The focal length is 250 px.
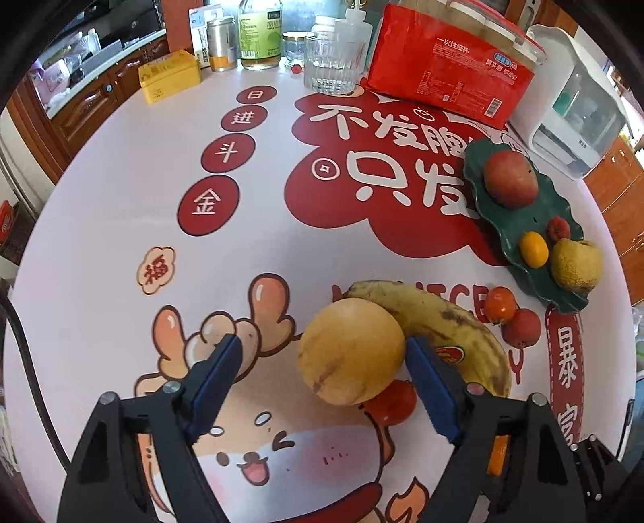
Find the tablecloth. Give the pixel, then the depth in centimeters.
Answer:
(121, 224), 16.9 centimeters

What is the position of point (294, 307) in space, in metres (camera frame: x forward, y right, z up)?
(0.156, -0.016, -0.022)

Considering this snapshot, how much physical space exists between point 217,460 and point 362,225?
19.5cm

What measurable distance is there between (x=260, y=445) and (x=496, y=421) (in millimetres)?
126

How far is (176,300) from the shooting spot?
149mm

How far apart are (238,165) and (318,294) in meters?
0.141

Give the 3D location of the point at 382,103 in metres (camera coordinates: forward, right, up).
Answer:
(0.278, 0.086, 0.235)

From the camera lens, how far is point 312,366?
10.0 cm

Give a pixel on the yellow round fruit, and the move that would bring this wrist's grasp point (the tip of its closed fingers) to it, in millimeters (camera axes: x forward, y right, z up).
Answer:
(350, 351), offset (-35, 12, 3)

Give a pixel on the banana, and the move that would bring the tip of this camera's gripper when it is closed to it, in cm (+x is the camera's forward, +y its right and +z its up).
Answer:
(450, 326), offset (-0.5, 7.5, 0.4)

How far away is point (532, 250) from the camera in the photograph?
0.555 feet

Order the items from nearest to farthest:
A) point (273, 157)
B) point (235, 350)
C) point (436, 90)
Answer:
point (235, 350) → point (273, 157) → point (436, 90)

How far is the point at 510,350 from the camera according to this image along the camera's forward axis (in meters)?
0.155

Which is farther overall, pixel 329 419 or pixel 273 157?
pixel 273 157

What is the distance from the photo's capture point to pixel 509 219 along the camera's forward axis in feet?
0.660

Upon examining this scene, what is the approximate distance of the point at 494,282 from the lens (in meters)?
0.179

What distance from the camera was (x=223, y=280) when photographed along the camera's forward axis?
0.158 metres

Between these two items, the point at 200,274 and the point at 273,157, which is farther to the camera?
the point at 273,157

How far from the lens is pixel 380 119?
257 millimetres

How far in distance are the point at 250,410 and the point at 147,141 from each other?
0.309m
